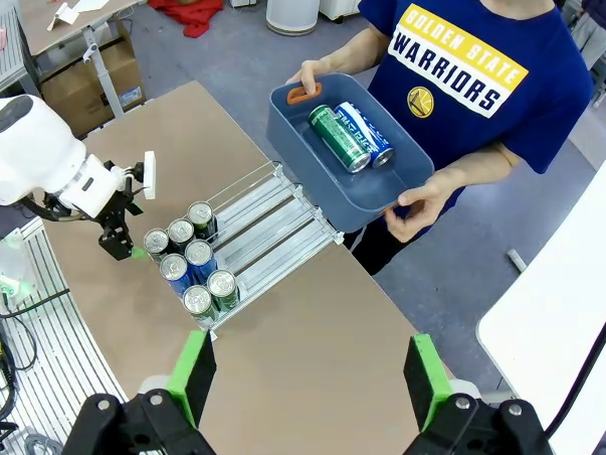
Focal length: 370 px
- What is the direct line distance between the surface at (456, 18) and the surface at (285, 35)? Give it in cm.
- approximately 236.2 cm
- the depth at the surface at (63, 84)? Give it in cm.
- approximately 188.3 cm
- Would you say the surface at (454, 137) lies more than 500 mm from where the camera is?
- yes
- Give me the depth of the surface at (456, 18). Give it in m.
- approximately 0.549 m
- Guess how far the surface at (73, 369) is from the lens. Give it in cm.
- approximately 73.8 cm
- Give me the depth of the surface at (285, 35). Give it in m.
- approximately 2.593 m
